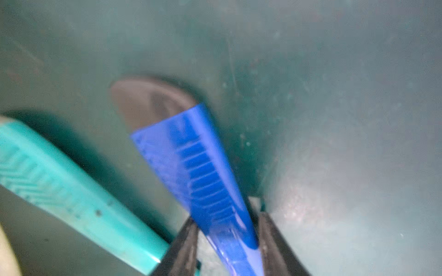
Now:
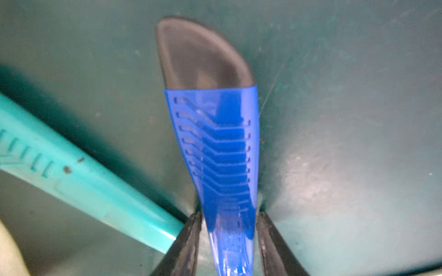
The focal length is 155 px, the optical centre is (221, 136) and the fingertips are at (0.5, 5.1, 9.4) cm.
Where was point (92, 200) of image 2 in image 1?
[114, 239]
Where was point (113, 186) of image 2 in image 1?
[133, 227]
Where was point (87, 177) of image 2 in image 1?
[113, 219]
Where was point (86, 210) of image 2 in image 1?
[106, 247]
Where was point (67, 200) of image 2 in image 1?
[94, 239]
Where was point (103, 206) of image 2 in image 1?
[121, 244]
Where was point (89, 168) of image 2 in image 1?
[115, 211]
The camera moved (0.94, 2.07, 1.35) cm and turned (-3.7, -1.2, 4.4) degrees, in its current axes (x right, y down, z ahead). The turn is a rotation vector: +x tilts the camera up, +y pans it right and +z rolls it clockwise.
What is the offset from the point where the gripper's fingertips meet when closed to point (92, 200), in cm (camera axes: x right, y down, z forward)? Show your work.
In image 1: (114, 239)
Lens distortion: small
Without the rotation = (114, 239) rotated by (3.7, 1.2, -4.4) degrees = (130, 231)
Disparity in x = 130 - 92 = 38 px
Pixels from centre = 130 - 221 = -91 px
Depth = (focal length * move right - pixels from centre * move ahead) / disparity = (155 * 0.94 - (-91) * 1.35) / 38 = (145.7 - (-122.85)) / 38 = 268.55 / 38 = 7.1 cm
Right of the camera ≈ -5.9 cm
Down from the camera ≈ 2.7 cm
From the fingertips = (right, down, depth) - fingertips = (-5.9, 2.7, 7.1) - (0.5, 5.1, 9.4) = (-6.4, -2.4, -2.3) cm
Between the fingers? no
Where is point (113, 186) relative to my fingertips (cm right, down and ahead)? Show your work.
In image 1: (133, 227)
Lens distortion: small
Without the rotation = (133, 227) rotated by (3.7, 1.2, -4.4) degrees = (147, 219)
Disparity in x = 147 - 113 = 34 px
Pixels from centre = 147 - 221 = -74 px
Depth = (focal length * move right - pixels from centre * move ahead) / disparity = (155 * 0.94 - (-74) * 1.35) / 34 = (145.7 - (-99.9)) / 34 = 245.6 / 34 = 7.2 cm
Right of the camera = (x - centre x) * depth / focal length = (113 - 221) * 7.2 / 155 = -5.0 cm
Down from the camera = (y - centre y) * depth / focal length = (186 - 136) * 7.2 / 155 = 2.3 cm
From the fingertips = (right, down, depth) - fingertips = (-5.0, 2.3, 7.2) - (0.5, 5.1, 9.4) = (-5.5, -2.8, -2.2) cm
Between the fingers? no
